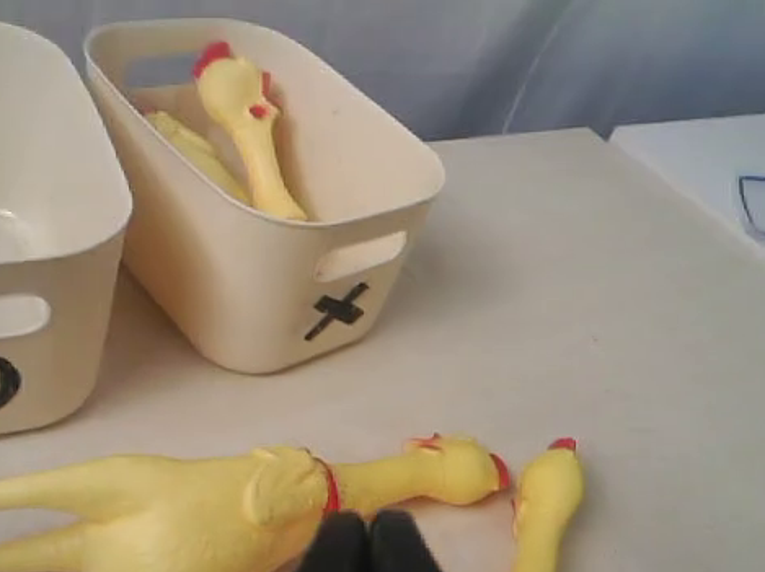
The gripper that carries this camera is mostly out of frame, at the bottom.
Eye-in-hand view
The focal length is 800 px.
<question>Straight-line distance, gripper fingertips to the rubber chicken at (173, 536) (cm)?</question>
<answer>26.7 centimeters</answer>
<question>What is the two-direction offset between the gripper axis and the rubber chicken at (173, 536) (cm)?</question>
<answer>left: 8.7 centimeters, down: 13.5 centimeters</answer>
